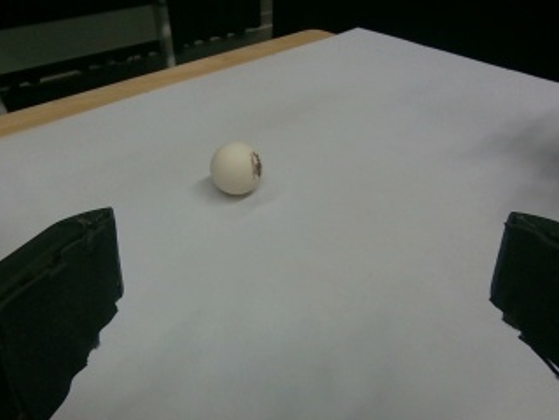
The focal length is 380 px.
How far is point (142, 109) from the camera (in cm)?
40.8
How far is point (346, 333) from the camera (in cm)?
21.0
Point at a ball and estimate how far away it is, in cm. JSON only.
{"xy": [236, 167], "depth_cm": 27.4}
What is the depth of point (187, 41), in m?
1.87
